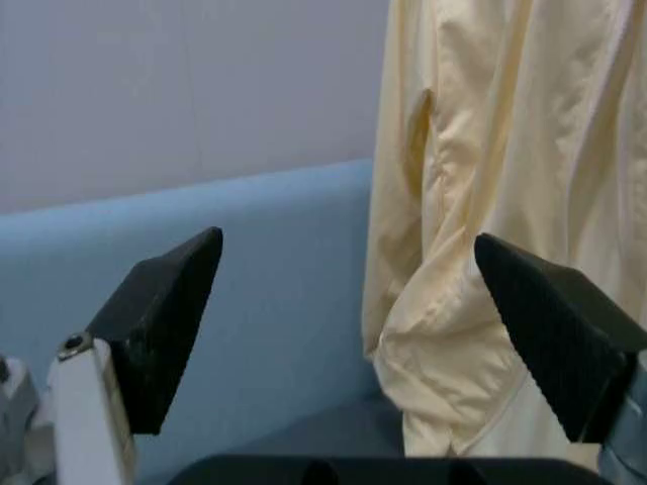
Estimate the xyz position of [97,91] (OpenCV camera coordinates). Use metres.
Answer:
(-0.375, -0.194, 0.547)

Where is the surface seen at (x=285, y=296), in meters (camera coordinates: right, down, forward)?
(-0.067, 0.076, 0.636)

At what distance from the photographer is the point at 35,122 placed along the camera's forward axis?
525mm

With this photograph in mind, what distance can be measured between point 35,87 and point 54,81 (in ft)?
0.086

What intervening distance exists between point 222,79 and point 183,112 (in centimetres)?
8.7

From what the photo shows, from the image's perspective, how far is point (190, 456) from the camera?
0.620 metres

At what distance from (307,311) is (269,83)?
351 mm

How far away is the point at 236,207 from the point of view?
1.952ft

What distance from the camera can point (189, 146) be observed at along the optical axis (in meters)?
0.619

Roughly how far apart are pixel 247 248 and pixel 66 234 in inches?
11.25

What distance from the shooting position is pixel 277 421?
67.3 centimetres

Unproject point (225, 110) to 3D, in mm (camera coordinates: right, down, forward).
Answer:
(-182, -195, 631)

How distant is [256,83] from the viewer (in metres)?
0.643

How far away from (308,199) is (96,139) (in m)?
0.380

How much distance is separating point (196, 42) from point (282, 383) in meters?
0.510

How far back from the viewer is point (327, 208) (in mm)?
642

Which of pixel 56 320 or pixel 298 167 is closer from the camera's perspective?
pixel 56 320

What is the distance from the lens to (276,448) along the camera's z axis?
0.655 metres

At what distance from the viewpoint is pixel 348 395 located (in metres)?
0.717
